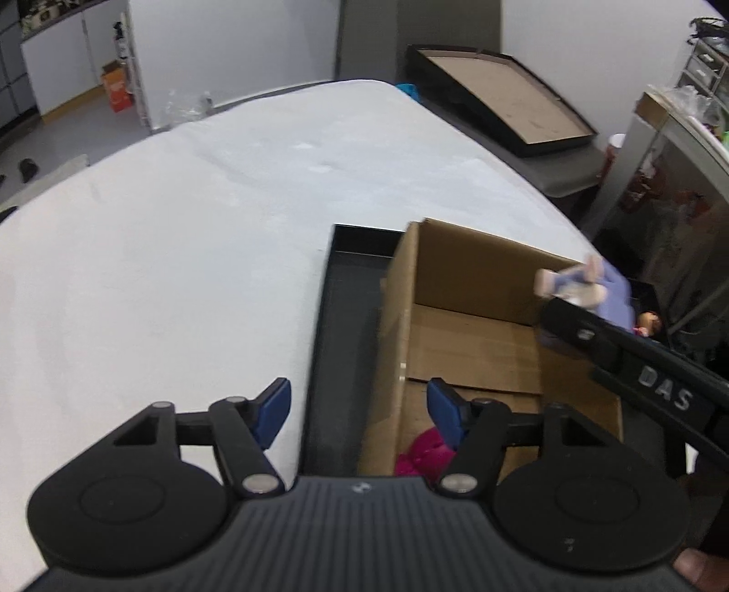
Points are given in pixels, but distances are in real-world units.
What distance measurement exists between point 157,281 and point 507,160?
1.783 feet

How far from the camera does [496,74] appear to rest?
65.1 centimetres

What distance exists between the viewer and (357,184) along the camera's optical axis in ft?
1.27

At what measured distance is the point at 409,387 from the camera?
0.25 m

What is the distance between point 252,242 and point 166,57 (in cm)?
122.0

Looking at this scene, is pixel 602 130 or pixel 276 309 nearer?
pixel 276 309

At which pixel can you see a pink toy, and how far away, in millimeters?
[422, 448], 186 millimeters

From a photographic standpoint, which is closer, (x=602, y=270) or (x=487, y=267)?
(x=602, y=270)

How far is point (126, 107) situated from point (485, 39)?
1.82 metres

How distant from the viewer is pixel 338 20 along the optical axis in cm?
115.3

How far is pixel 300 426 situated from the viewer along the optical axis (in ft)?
0.77

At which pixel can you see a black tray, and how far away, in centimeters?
(336, 291), 29.6 centimeters

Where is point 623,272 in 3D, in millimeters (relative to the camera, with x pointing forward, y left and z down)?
(631, -634, -74)

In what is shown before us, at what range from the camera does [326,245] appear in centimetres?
33.1

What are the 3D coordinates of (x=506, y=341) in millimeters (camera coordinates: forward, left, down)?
(278, -130, 34)

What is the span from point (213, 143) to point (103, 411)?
1.245 ft

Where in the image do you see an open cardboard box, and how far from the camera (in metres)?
(459,273), 0.251 metres

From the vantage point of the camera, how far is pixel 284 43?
3.708 ft

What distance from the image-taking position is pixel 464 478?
0.199 feet

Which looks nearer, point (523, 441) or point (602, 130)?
point (523, 441)
